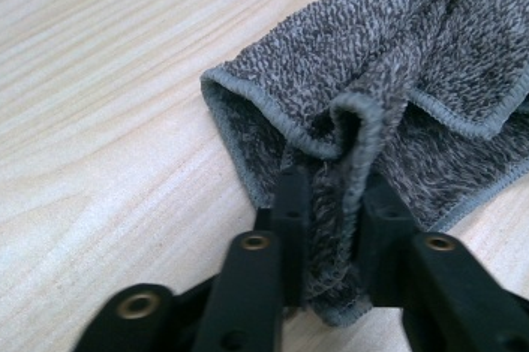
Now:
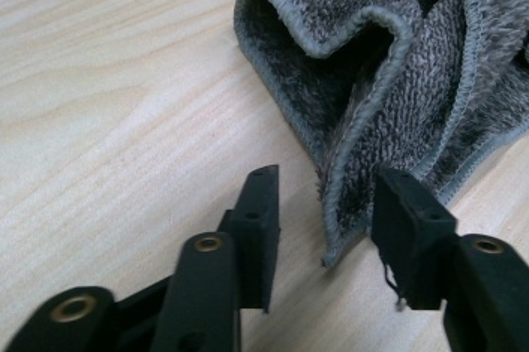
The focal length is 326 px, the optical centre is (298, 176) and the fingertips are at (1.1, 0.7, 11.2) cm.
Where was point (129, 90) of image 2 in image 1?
[70, 200]
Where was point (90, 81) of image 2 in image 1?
[28, 195]
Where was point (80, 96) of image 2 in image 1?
[16, 213]
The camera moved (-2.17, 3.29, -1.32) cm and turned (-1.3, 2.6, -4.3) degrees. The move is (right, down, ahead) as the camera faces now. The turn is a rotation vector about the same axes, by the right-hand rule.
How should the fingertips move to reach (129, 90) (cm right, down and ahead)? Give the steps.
Same point in image 1: (70, 200)
Lens distortion: small
Without the rotation = (70, 200) rotated by (1.3, -2.6, 4.3) degrees = (47, 175)
Shift in y = 175 - 90 = 85 px
Pixels from centre = 175 - 176 = -1 px
Depth = (focal length · move down - pixels from centre · move ahead) / shift = (326 · 3.29 - (-1) · (-1.32)) / 85 = (1072.54 - 1.32) / 85 = 1071.22 / 85 = 12.6 cm
Right of the camera = (x - centre x) · depth / focal length = (129 - 298) · 12.6 / 326 = -6.5 cm
Down from the camera = (y - centre y) · depth / focal length = (90 - 176) · 12.6 / 326 = -3.3 cm
Offset = (right, down, depth) - fingertips = (-6.5, -3.3, 12.6) - (1.1, 0.7, 11.2) = (-7.6, -4.0, 1.4) cm
Between the fingers? no
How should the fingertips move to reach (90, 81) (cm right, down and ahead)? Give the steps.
Same point in image 1: (28, 195)
Lens distortion: small
Without the rotation = (28, 195) rotated by (1.3, -2.6, 4.3) degrees = (2, 167)
Shift in x = 2 - 90 = -88 px
Pixels from centre = 2 - 298 = -296 px
Depth = (focal length · move right - pixels from centre · move ahead) / shift = (326 · (-2.17) - (-296) · (-1.32)) / (-88) = (-707.42 - 390.72) / (-88) = -1098.14 / (-88) = 12.5 cm
Right of the camera = (x - centre x) · depth / focal length = (90 - 298) · 12.5 / 326 = -8.0 cm
Down from the camera = (y - centre y) · depth / focal length = (81 - 176) · 12.5 / 326 = -3.6 cm
Offset = (right, down, depth) - fingertips = (-8.0, -3.6, 12.5) - (1.1, 0.7, 11.2) = (-9.1, -4.3, 1.3) cm
Between the fingers? no
